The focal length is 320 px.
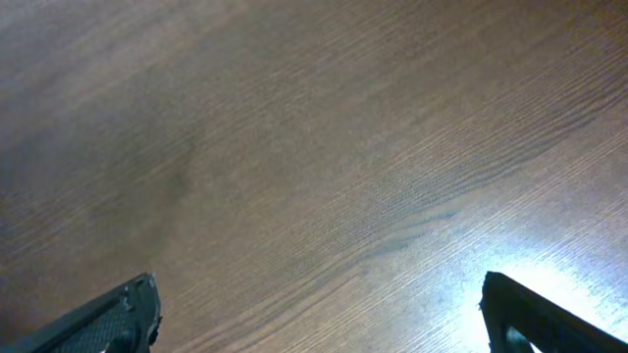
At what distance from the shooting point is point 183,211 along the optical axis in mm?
287

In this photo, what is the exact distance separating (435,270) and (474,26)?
241 millimetres

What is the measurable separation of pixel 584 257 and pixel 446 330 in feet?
0.46

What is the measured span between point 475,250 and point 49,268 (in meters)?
0.38

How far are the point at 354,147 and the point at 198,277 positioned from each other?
0.18m

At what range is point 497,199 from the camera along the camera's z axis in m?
0.29

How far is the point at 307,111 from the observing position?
0.30 meters

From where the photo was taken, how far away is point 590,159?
0.29m

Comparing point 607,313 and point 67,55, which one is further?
point 67,55

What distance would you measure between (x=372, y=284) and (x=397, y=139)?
0.437 feet

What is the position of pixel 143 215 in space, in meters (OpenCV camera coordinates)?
(-0.152, 0.036, 0.287)

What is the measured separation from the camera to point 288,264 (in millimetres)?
280

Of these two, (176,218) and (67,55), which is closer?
(176,218)

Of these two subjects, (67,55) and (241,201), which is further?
(67,55)

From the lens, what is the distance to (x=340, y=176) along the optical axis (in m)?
0.29

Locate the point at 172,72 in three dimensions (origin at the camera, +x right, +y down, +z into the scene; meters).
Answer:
(-0.135, -0.101, 0.308)

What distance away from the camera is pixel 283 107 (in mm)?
302

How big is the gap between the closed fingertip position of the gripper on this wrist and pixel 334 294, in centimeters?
19.5

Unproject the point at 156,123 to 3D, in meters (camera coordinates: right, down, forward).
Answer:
(-0.146, -0.050, 0.300)

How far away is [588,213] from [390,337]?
0.21 m

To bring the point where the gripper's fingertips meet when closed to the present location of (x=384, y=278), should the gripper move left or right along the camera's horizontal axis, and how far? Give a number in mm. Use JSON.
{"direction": "right", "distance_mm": 64}

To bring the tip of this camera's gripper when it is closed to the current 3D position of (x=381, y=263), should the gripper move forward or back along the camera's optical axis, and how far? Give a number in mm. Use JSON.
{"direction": "forward", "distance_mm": 185}

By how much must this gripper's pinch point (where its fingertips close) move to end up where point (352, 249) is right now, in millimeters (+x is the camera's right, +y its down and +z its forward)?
(37, 31, 187)

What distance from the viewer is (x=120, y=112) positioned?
0.30 metres

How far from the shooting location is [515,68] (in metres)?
0.31
